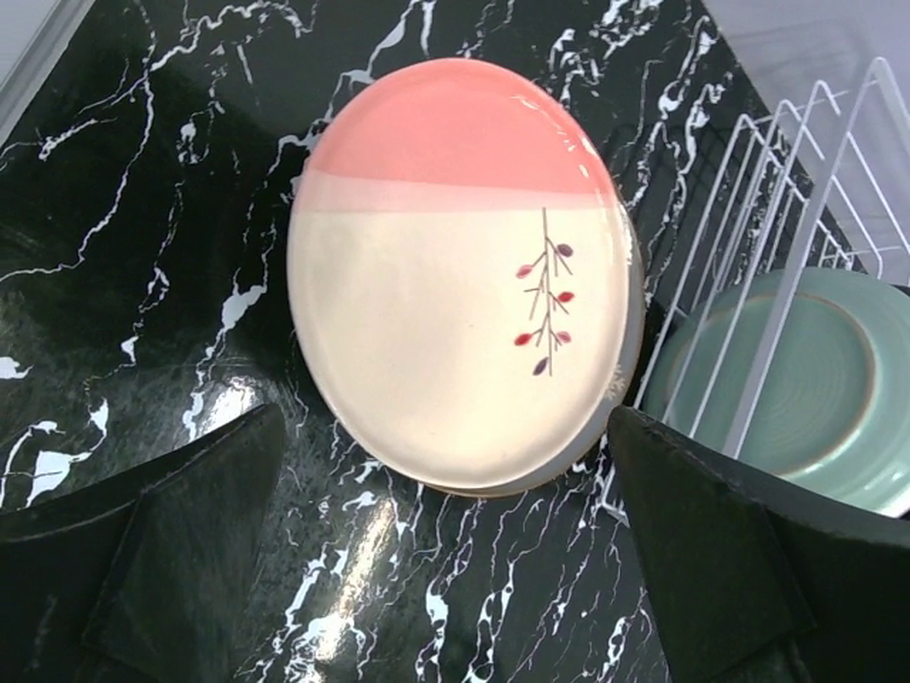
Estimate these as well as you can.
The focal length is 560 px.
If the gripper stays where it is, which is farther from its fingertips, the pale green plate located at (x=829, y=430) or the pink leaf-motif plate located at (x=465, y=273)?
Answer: pale green plate
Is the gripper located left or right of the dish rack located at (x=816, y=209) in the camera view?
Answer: left
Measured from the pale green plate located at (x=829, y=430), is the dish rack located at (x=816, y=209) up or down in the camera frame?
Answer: up
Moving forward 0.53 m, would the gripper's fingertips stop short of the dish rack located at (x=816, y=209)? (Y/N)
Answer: N
